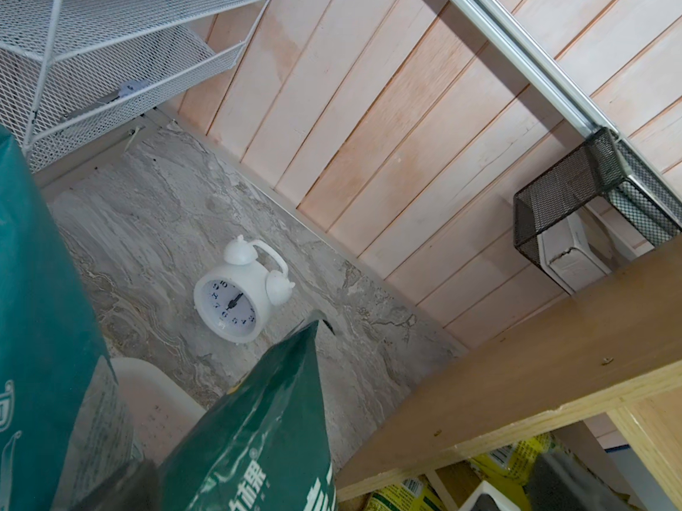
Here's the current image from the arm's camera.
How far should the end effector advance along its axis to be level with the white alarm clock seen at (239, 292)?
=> 29.3 cm
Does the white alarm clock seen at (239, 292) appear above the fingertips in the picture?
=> yes
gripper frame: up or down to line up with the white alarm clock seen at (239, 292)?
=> down
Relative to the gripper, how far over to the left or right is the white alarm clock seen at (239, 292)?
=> 11.4 cm to the left
